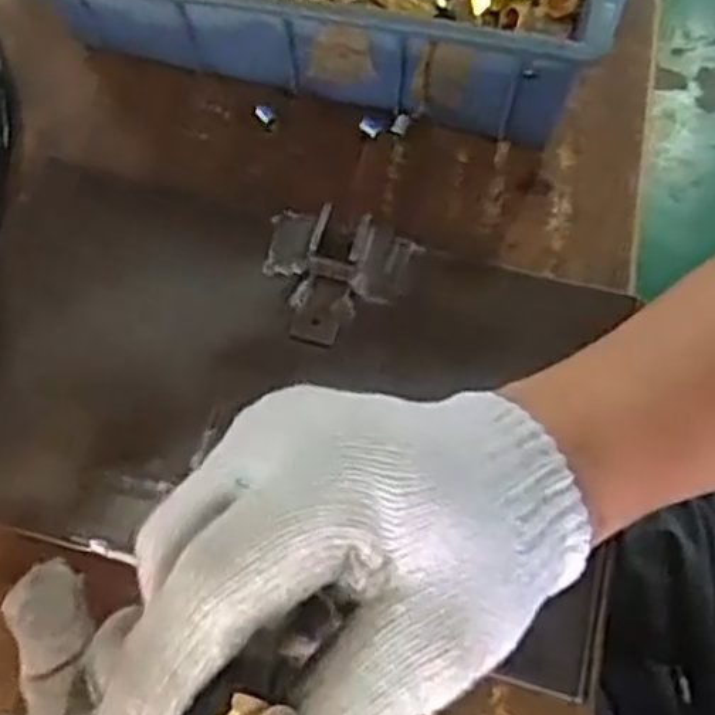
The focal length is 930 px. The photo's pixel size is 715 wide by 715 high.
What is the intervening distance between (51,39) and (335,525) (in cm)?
39.0

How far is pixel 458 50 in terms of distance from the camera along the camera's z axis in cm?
41.6

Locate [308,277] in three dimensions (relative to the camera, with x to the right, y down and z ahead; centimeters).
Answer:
(-2.3, -3.8, 43.3)

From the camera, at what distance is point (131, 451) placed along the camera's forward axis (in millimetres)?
400

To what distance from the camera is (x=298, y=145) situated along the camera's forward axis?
1.576 feet

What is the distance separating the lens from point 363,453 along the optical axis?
24.0cm

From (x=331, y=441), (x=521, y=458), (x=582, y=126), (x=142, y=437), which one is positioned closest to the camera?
(x=331, y=441)

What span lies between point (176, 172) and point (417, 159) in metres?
0.124

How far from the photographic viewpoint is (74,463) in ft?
1.299

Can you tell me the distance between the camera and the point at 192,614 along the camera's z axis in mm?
216

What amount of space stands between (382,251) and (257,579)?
239mm

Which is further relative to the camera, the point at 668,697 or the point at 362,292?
the point at 668,697

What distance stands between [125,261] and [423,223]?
146 mm

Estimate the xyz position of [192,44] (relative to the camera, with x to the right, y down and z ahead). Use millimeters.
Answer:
(-87, -165, 471)

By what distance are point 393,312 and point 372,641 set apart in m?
0.207

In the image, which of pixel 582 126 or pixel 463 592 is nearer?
pixel 463 592

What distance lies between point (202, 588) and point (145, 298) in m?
0.230

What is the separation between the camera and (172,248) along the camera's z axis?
1.437 ft

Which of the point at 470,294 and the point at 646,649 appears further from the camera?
the point at 646,649

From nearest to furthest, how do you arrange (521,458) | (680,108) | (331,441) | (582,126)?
(331,441) → (521,458) → (582,126) → (680,108)

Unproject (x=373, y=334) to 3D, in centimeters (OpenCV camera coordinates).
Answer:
(0.7, -1.1, 42.0)

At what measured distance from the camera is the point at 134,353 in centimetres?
41.1

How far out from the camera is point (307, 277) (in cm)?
43.3
